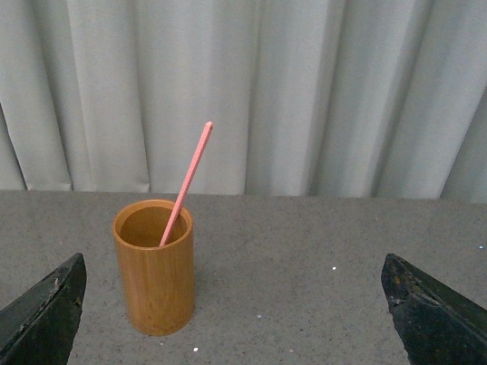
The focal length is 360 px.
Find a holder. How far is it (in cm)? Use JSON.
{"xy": [154, 268], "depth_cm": 34.5}
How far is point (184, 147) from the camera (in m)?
0.612
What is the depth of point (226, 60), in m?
0.524
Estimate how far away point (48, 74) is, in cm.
56.5
